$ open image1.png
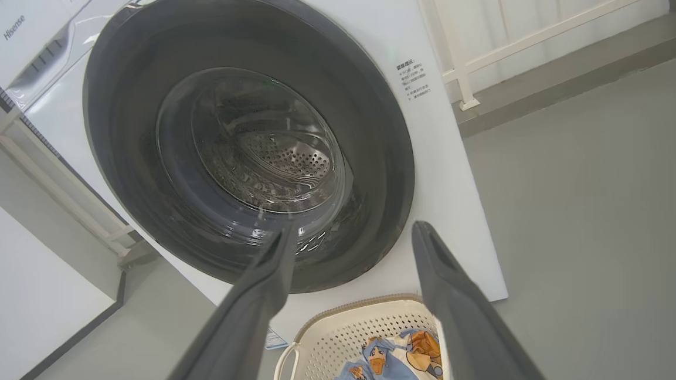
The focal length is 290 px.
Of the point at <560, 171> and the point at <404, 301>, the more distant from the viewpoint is the point at <560, 171>.
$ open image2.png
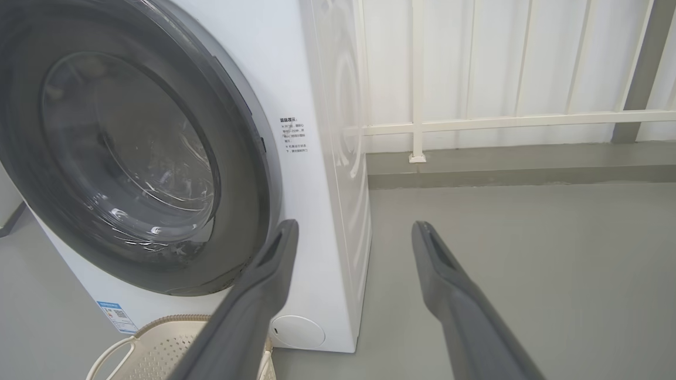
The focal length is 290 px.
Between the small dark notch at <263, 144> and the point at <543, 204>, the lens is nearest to the small dark notch at <263, 144>.
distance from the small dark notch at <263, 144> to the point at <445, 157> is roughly 109.5 centimeters
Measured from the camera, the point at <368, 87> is 118.7 centimeters away.
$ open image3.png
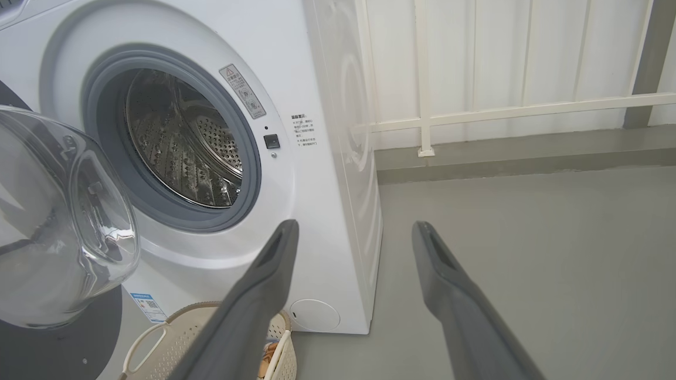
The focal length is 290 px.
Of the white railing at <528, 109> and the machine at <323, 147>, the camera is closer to the machine.
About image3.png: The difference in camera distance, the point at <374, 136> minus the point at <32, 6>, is 93.3 centimeters.
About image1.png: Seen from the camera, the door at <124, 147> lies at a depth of 43.8 centimeters.
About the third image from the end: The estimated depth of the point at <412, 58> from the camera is 35.1 centimeters.
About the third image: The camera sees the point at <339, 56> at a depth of 49.7 centimeters.
